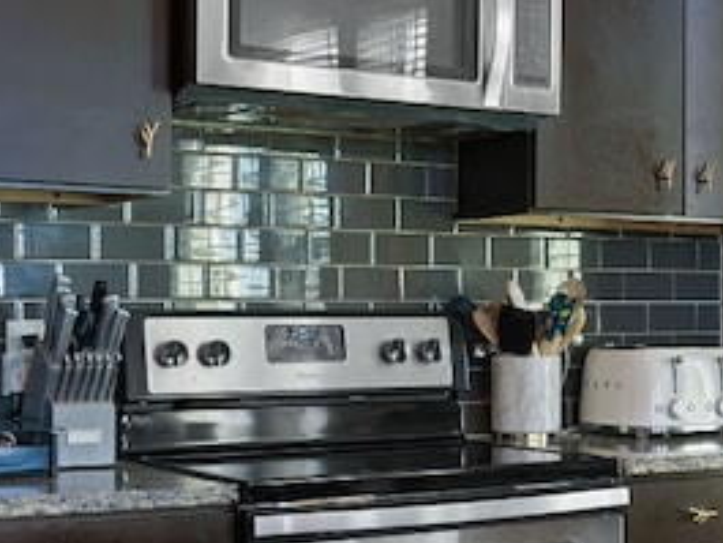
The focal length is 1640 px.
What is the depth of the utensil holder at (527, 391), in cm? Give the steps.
Edge pixels: (528, 354), (528, 437)
True size ≈ 18.4 cm
Size in pixels = 437 - 354 = 83 px
Distance from the camera = focal length * true size / size in pixels = 1640 * 18.4 / 83 = 363.6 cm
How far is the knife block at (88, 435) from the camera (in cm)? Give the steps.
Edge pixels: (83, 401), (83, 470)
True size ≈ 12.4 cm
Size in pixels = 470 - 401 = 69 px
Distance from the camera = focal length * true size / size in pixels = 1640 * 12.4 / 69 = 294.7 cm
